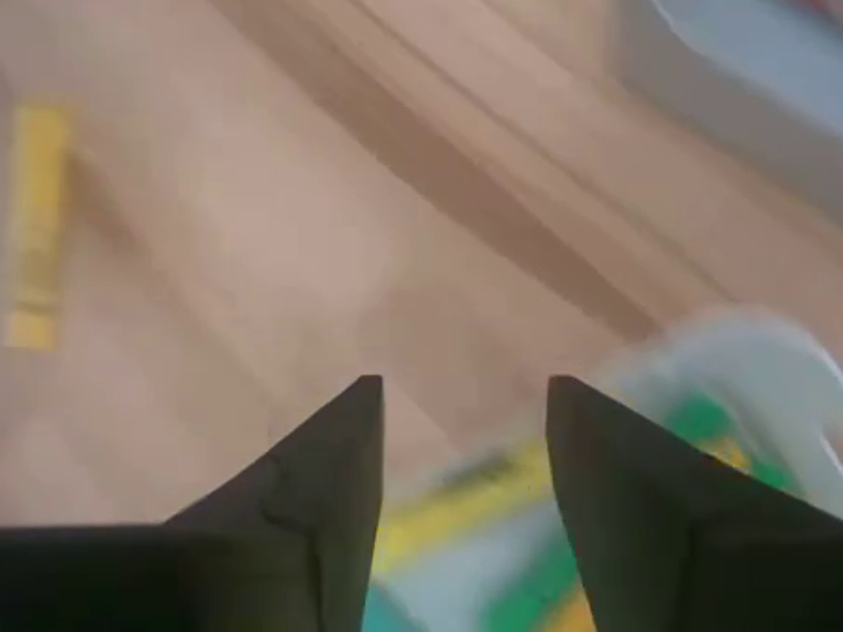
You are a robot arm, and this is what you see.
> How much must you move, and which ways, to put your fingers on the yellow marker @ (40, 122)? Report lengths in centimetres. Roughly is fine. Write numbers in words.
Left twenty-two centimetres; up three centimetres; forward twenty-five centimetres.
